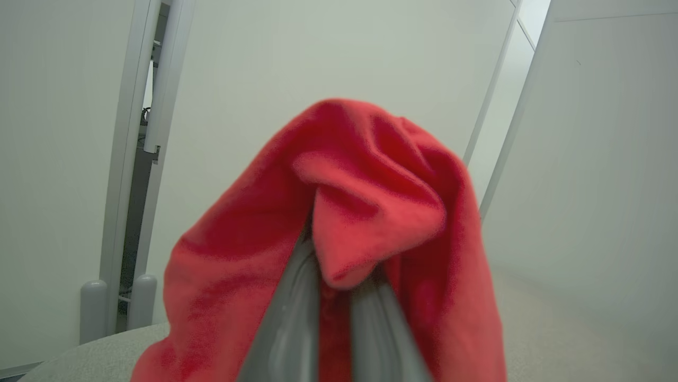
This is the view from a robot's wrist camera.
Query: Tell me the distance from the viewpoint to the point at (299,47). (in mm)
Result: 542
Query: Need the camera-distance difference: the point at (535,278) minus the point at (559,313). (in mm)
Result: 313
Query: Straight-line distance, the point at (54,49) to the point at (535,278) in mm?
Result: 1312
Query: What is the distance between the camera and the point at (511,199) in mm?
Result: 960
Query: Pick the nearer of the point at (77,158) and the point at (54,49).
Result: point at (54,49)
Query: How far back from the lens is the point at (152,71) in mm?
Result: 412
